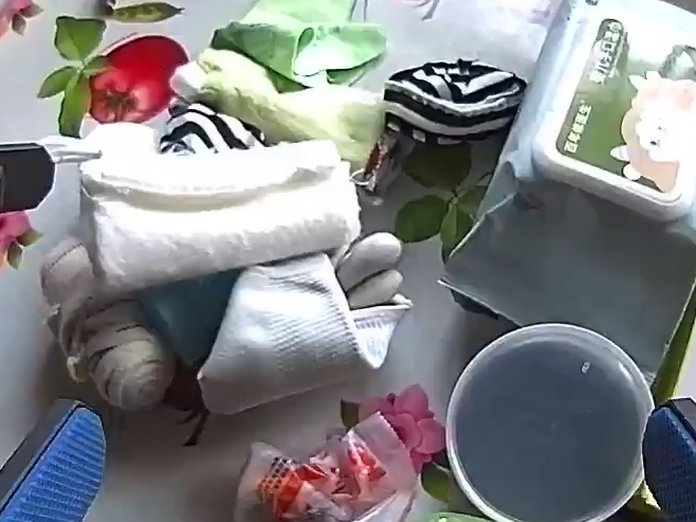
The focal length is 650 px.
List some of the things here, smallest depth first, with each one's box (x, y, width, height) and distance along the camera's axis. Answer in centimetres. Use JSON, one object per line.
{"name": "white rolled towel", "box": [78, 141, 282, 163], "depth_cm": 22.6}
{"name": "black and white striped sock", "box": [158, 103, 109, 51], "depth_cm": 27.3}
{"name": "black and white striped sock", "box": [383, 59, 143, 84], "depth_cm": 28.3}
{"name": "green cloth", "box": [196, 48, 189, 121], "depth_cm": 29.2}

